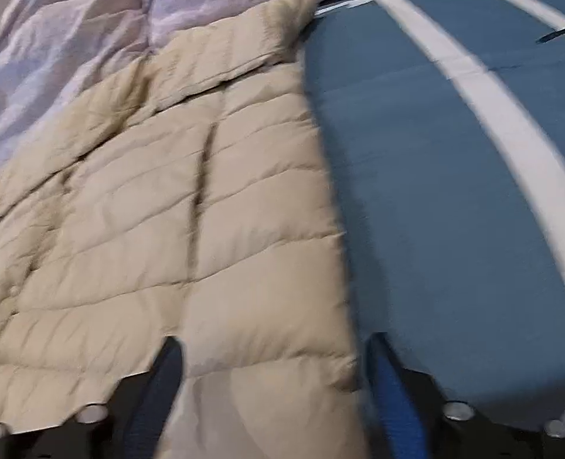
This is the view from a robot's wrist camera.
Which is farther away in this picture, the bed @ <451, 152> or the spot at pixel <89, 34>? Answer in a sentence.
That's the spot at pixel <89, 34>.
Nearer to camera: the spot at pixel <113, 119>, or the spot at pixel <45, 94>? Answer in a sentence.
The spot at pixel <113, 119> is closer to the camera.
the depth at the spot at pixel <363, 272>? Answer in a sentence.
The spot at pixel <363, 272> sits about 14.9 cm away.
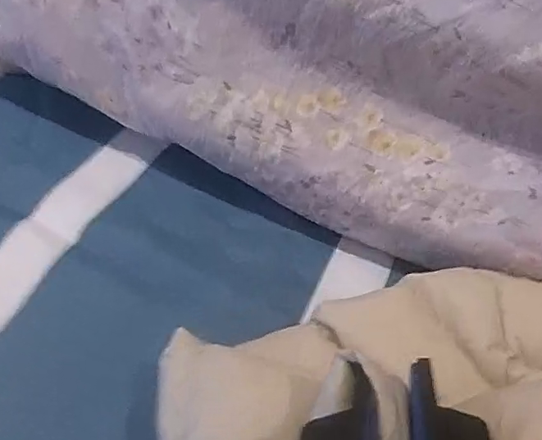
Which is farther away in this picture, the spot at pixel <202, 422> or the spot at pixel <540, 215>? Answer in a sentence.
That's the spot at pixel <540, 215>.
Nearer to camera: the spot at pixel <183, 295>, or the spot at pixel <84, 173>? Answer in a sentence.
The spot at pixel <183, 295> is closer to the camera.
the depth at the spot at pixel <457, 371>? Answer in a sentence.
The spot at pixel <457, 371> sits about 16.4 cm away.
